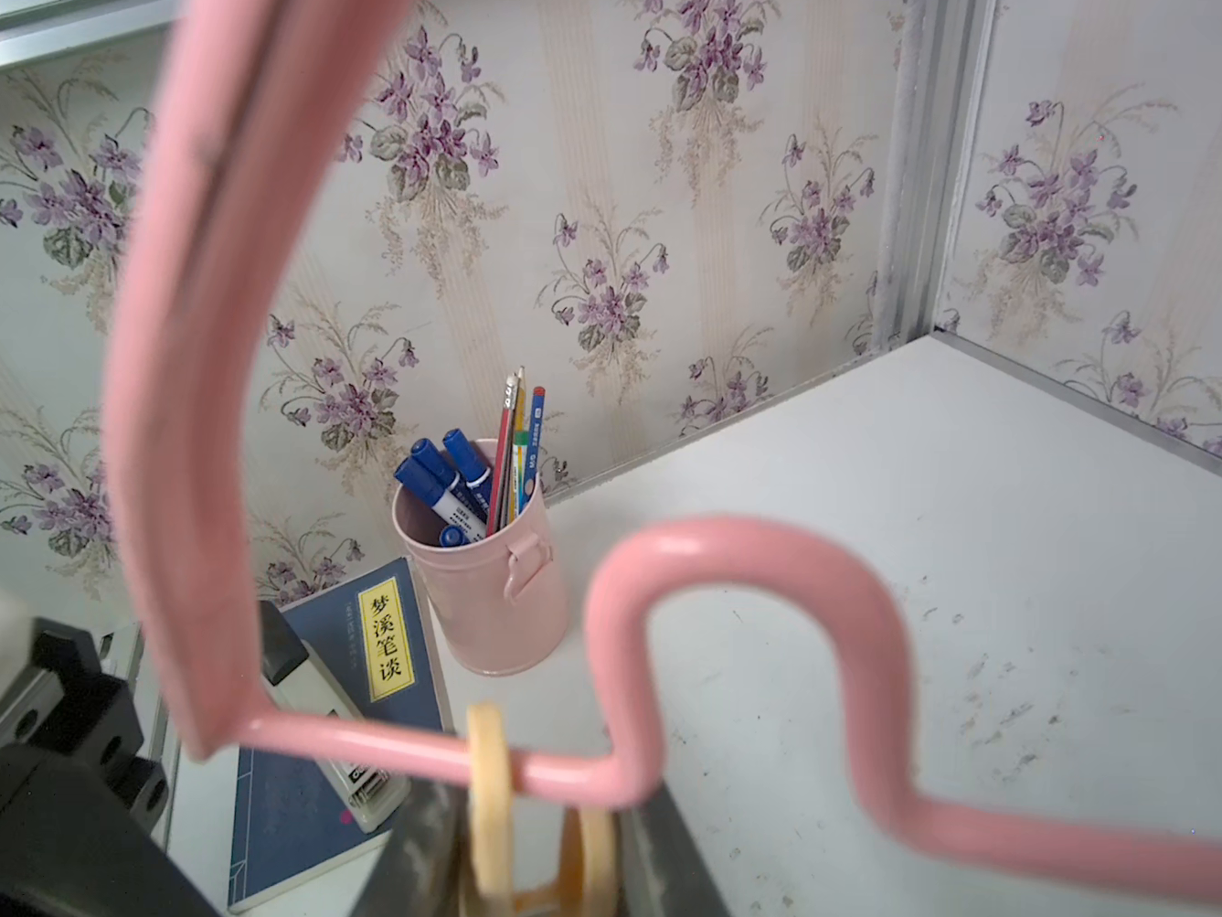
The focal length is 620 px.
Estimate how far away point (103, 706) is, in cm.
13.8
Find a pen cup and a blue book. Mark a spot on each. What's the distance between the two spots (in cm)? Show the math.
Pen cup: at (496, 587), depth ≈ 36.5 cm
Blue book: at (295, 835), depth ≈ 34.7 cm
Difference across the image ≈ 16.9 cm
Depth difference = 36.5 − 34.7 = 1.8 cm
Total distance = √(difference across the image² + depth difference²) = √(16.9² + 1.8²) = 17.0 cm
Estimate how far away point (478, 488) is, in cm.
41.2
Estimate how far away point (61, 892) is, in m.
0.105
